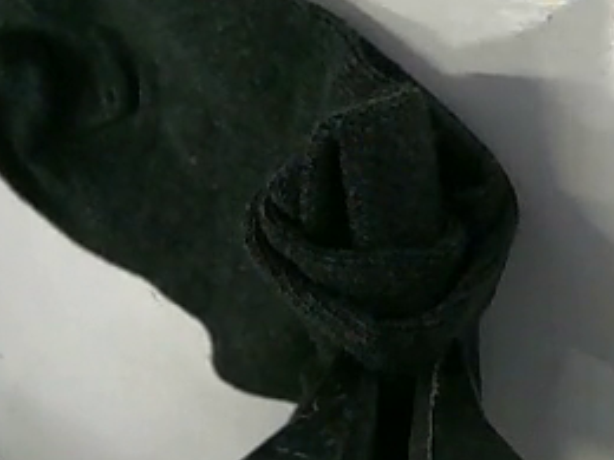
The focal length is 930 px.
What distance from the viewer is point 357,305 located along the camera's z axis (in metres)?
0.13

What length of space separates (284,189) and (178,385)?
0.15 meters

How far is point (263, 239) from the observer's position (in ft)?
0.45

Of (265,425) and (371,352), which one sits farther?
(265,425)

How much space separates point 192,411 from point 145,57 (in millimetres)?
127

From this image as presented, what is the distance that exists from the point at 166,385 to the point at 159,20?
0.454ft

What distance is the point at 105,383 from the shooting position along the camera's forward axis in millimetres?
321

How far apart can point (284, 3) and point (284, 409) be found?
0.11m

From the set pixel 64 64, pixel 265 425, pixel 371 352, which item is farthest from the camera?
pixel 265 425

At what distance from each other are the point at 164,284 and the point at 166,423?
0.317ft

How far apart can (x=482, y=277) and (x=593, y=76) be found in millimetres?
32

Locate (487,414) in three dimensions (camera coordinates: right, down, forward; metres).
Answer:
(0.035, 0.035, 0.174)

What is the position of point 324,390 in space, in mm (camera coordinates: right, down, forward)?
(2, 20, 116)

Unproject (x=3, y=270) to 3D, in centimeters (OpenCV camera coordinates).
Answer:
(-10.6, 1.4, 34.5)

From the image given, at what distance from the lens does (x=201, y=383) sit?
26.5 cm

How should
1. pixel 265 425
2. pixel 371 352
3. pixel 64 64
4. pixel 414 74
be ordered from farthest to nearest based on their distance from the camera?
pixel 265 425 > pixel 64 64 > pixel 414 74 > pixel 371 352

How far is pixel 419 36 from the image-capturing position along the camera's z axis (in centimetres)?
14.6

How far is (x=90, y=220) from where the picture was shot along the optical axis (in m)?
0.21

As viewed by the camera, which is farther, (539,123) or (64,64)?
(64,64)

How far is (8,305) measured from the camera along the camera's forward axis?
361mm

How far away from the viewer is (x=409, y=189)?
0.424ft

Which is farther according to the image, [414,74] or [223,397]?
[223,397]

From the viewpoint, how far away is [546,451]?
0.17 m
